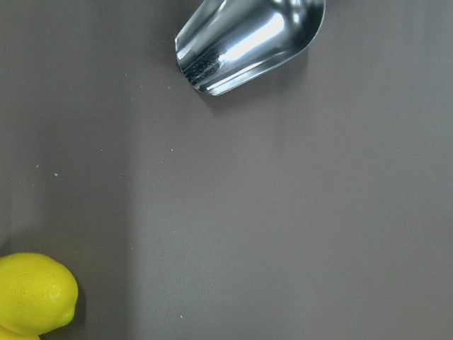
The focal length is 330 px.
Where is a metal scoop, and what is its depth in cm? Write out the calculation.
Location: (233, 40)
Edges: (175, 47), (304, 47)
Size in the image = 304 - 175 = 129 px
Actual size ≈ 12.4 cm
Distance from the camera = focal length × actual size / size in the image = 330 × 12.4 / 129 = 31.7 cm
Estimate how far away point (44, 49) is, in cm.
32.0
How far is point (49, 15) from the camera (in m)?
0.318
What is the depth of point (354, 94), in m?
0.352
